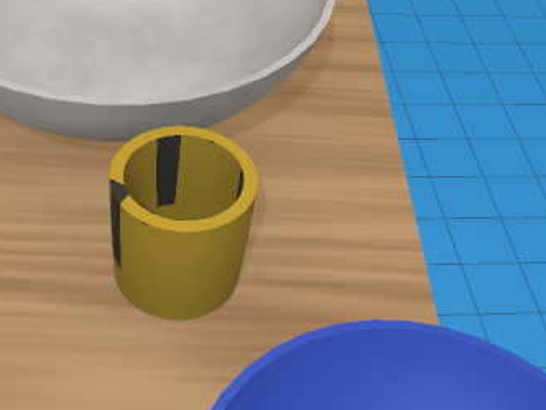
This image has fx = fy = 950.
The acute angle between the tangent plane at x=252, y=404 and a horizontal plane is 56 degrees.
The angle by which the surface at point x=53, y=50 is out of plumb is 90 degrees.
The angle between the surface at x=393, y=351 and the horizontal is 55 degrees.
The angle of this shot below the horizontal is 46 degrees.
